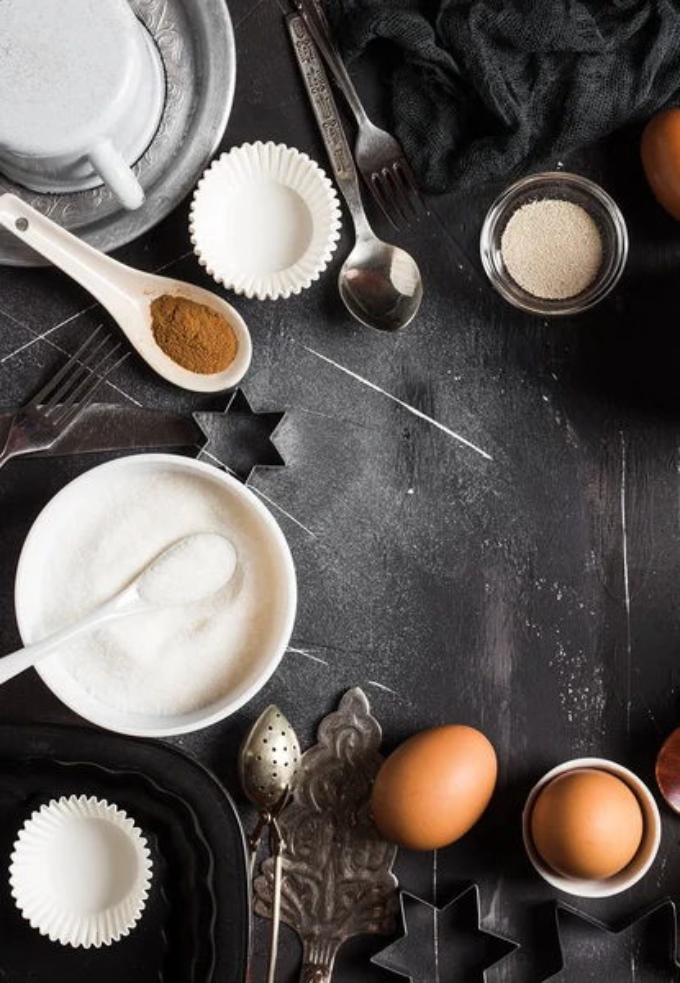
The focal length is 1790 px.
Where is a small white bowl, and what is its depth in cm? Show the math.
Pixel: (38, 595)
Edges: (38, 516), (267, 677)
Size in pixels = √((267 - 38)² + (677 - 516)²) = 280 px
Real size ≈ 11.3 cm
Distance from the camera = focal length · real size / size in pixels = 1790 · 11.3 / 280 = 72.2 cm
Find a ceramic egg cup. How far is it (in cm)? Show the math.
Pixel: (636, 860)
Edges: (592, 896), (608, 761)
Size in pixels = √((608 - 592)² + (896 - 761)²) = 136 px
Real size ≈ 5.7 cm
Distance from the camera = focal length · real size / size in pixels = 1790 · 5.7 / 136 = 75.0 cm
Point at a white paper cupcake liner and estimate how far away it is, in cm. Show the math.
Pixel: (264, 220)
Edges: (254, 144), (274, 298)
Size in pixels = √((274 - 254)² + (298 - 144)²) = 155 px
Real size ≈ 6.5 cm
Distance from the camera = focal length · real size / size in pixels = 1790 · 6.5 / 155 = 75.1 cm
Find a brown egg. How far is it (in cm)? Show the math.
Pixel: (435, 787)
Edges: (384, 836), (484, 736)
Size in pixels = √((484 - 384)² + (836 - 736)²) = 141 px
Real size ≈ 5.7 cm
Distance from the camera = focal length · real size / size in pixels = 1790 · 5.7 / 141 = 72.4 cm
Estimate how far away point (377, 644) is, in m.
0.765
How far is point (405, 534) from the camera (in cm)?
76.8
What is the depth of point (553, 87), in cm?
75.1
